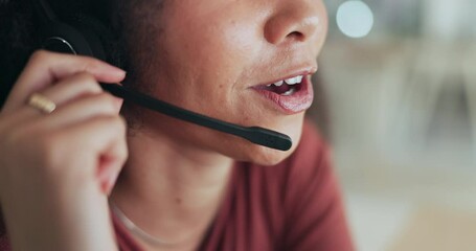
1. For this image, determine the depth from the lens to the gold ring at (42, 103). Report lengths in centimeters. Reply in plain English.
The gold ring at (42, 103) has a depth from the camera of 62.5 cm.
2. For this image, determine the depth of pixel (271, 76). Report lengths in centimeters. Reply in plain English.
Pixel (271, 76) has a depth from the camera of 71.1 cm.
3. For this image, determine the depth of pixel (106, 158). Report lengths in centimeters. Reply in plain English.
Pixel (106, 158) has a depth from the camera of 63.6 cm.
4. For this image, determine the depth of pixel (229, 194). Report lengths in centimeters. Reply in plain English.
Pixel (229, 194) has a depth from the camera of 85.2 cm.
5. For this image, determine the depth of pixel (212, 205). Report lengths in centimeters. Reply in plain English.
Pixel (212, 205) has a depth from the camera of 84.3 cm.
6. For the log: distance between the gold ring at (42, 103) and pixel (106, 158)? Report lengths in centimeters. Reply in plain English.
Straight-line distance, the gold ring at (42, 103) to pixel (106, 158): 5.1 cm.
